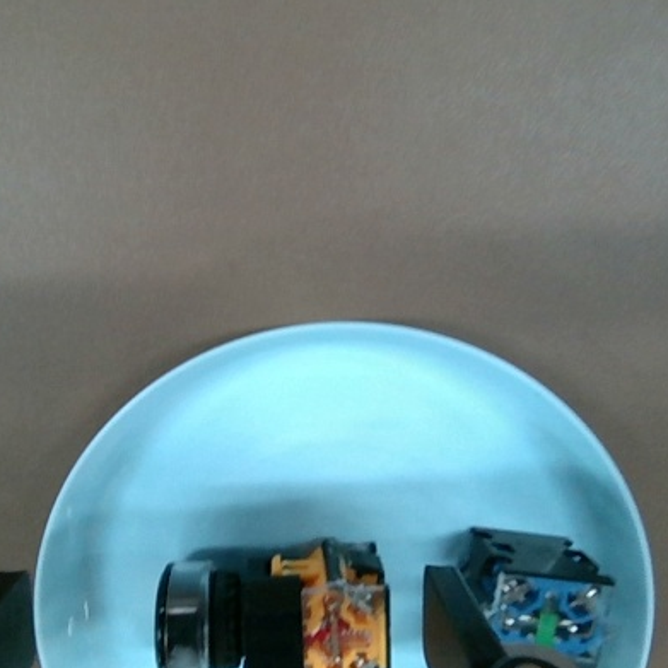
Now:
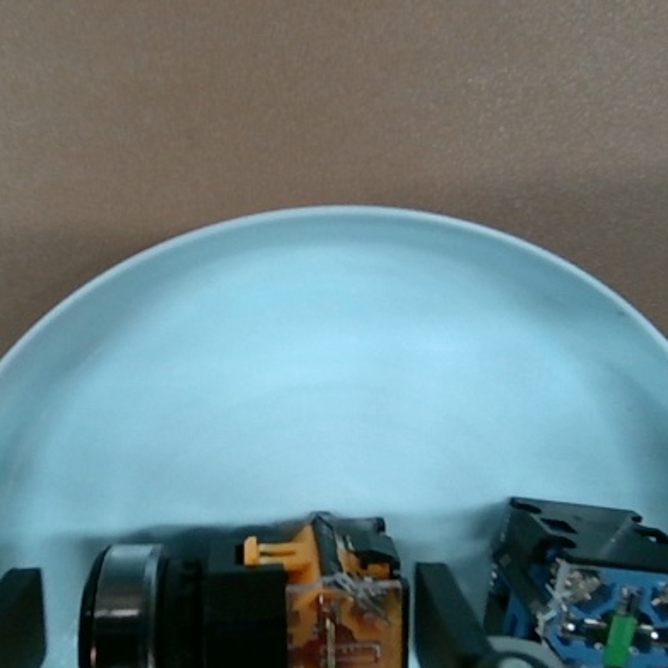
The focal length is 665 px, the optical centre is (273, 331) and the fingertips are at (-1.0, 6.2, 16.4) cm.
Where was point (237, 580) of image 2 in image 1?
[266, 586]
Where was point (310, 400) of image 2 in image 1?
[321, 453]
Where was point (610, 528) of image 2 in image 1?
[543, 550]
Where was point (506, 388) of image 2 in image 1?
[465, 445]
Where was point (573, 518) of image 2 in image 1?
[515, 542]
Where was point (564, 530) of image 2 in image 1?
[507, 550]
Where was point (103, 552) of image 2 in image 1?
[169, 566]
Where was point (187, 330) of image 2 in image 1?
[231, 403]
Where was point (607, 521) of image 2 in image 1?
[541, 545]
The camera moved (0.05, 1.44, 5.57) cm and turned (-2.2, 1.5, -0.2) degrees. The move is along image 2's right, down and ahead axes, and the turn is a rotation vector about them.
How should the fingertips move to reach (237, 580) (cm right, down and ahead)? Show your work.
Same point in image 1: (266, 586)
Lens distortion: small
With the camera's turn undone = (266, 586) rotated by (2.2, -1.5, 0.2) degrees = (248, 557)
Disparity in y = 557 - 580 = -23 px
Pixels from centre = 557 - 331 = 226 px
Depth = (focal length × move down - pixels from centre × move ahead) / disparity = (665 × 1.44 - 226 × 5.57) / (-23) = (957.6 - 1258.82) / (-23) = -301.22 / (-23) = 13.1 cm
Right of the camera = (x - centre x) × depth / focal length = (237 - 273) × 13.1 / 665 = -0.7 cm
Down from the camera = (y - centre y) × depth / focal length = (580 - 331) × 13.1 / 665 = 4.9 cm
From the fingertips = (right, down, depth) - fingertips = (-0.7, 4.9, 13.1) - (-1.0, 6.2, 16.4) = (0.3, -1.3, -3.3) cm
Between the fingers? maybe
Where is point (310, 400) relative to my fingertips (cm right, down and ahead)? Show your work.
Same point in image 1: (321, 453)
Lens distortion: small
With the camera's turn undone = (321, 453) rotated by (2.2, -1.5, 0.2) degrees = (303, 427)
Disparity in y = 427 - 400 = 27 px
Pixels from centre = 427 - 331 = 96 px
Depth = (focal length × move down - pixels from centre × move ahead) / disparity = (665 × 1.44 - 96 × 5.57) / 27 = (957.6 - 534.72) / 27 = 422.88 / 27 = 15.7 cm
Right of the camera = (x - centre x) × depth / focal length = (310 - 273) × 15.7 / 665 = 0.9 cm
Down from the camera = (y - centre y) × depth / focal length = (400 - 331) × 15.7 / 665 = 1.6 cm
From the fingertips = (right, down, depth) - fingertips = (0.9, 1.6, 15.7) - (-1.0, 6.2, 16.4) = (1.9, -4.6, -0.7) cm
Between the fingers? no
